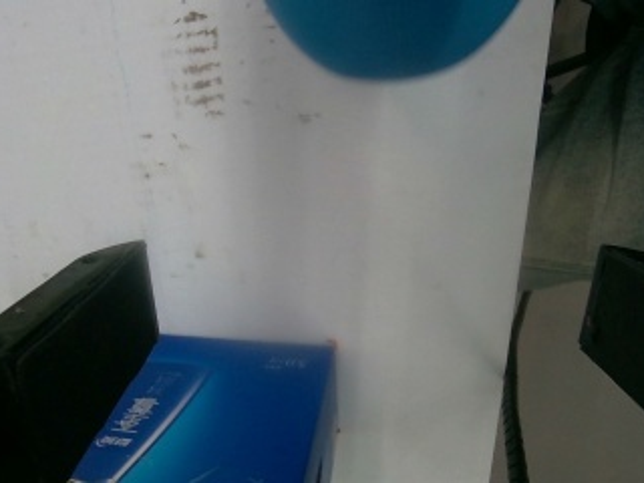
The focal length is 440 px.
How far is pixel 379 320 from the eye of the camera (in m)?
0.367

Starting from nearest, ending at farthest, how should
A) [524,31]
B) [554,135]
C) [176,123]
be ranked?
[524,31] → [176,123] → [554,135]

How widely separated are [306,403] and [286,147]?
0.188m

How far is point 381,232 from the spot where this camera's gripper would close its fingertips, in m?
0.230

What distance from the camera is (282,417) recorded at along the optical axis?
0.987ft

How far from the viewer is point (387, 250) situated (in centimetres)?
34.5

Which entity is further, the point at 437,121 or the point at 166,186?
the point at 166,186

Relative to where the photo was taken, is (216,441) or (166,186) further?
(166,186)

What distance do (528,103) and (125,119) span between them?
0.297m

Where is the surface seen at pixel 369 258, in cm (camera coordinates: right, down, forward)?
(3.8, 1.4, 34.9)

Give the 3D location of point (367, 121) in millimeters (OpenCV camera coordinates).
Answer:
(33, -86, 314)

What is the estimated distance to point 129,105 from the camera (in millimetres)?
336

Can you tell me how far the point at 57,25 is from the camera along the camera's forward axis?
0.324 metres

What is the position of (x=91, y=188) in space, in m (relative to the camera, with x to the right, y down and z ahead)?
(-0.192, -0.044, 0.364)

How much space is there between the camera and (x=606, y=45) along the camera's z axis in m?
0.434

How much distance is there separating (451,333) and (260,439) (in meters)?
0.175

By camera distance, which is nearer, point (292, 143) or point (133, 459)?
point (133, 459)

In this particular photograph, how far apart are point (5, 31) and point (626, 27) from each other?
0.543 meters

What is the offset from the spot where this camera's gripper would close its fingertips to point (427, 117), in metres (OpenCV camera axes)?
(0.064, -0.095, 0.194)

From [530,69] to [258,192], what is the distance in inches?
8.28

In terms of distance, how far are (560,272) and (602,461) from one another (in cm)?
106.9

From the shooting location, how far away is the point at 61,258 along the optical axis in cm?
39.3

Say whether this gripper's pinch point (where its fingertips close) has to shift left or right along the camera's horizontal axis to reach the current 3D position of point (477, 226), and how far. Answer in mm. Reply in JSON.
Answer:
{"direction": "right", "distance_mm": 107}

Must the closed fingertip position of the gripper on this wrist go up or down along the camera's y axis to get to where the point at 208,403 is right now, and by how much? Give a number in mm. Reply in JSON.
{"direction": "down", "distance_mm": 109}

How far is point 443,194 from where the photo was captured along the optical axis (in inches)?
12.75

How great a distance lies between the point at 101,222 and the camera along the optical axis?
0.374m

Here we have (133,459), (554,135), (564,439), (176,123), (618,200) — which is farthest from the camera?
(564,439)
